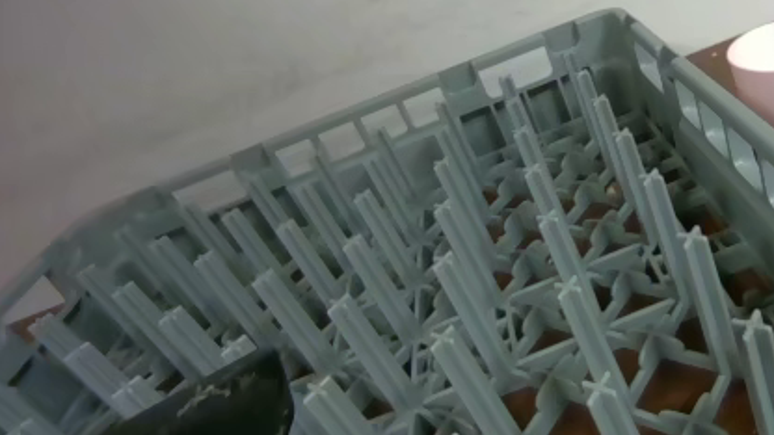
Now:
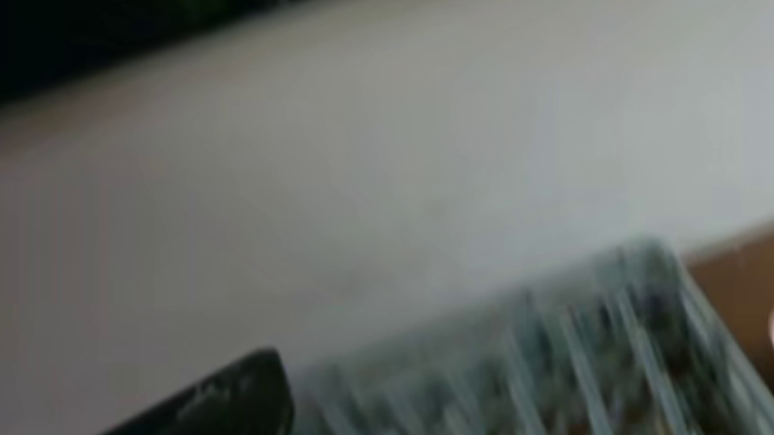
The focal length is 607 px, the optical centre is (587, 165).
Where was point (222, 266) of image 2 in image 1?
[144, 48]
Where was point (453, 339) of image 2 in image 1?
[390, 118]
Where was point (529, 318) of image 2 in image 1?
[477, 104]
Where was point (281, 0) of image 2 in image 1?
out of view
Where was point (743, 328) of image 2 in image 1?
hidden
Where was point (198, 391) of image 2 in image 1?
on the gripper
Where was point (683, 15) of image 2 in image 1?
out of view
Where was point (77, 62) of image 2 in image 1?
out of view
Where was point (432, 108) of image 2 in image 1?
out of view
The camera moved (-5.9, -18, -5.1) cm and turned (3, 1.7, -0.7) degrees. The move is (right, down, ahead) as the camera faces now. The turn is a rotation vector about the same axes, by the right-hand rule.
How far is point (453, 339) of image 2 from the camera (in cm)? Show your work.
In image 1: (390, 118)
Lens distortion: small
Corrected for the turn = (390, 118) rotated by (-3, -1.7, 0.7) degrees = (371, 147)
Shift in y = 147 − 339 = -192 px
Pixels from centre = 147 − 165 = -18 px
Depth = (focal length × move down − pixels from centre × move ahead) / shift = (607 × (-18) − (-18) × (-5.1)) / (-192) = (-10926 − 91.8) / (-192) = -11017.8 / (-192) = 57.4 cm
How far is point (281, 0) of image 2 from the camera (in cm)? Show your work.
In image 1: out of view, so can't triangulate
Depth by eye ≈ 50.7 cm
